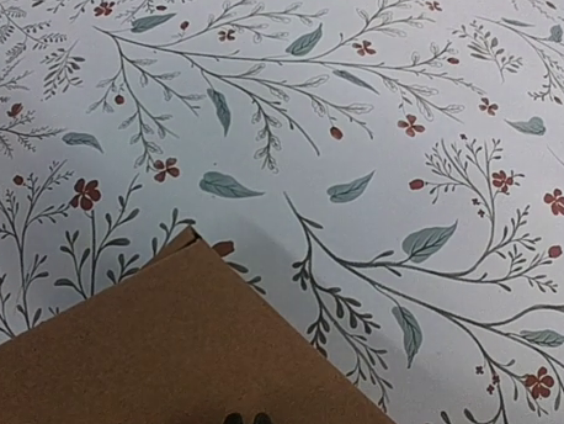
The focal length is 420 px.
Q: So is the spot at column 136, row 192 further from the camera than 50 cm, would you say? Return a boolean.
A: false
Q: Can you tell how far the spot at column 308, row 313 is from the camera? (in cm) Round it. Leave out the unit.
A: 18
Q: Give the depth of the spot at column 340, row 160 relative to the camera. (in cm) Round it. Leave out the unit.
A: 21
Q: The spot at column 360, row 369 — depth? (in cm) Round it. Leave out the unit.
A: 17
